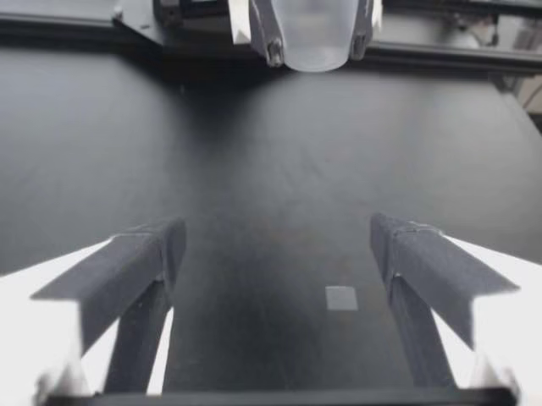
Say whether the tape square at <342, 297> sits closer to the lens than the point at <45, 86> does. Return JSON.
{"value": true}
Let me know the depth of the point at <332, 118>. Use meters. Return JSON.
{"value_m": 0.482}
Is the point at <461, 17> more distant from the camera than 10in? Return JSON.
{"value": true}
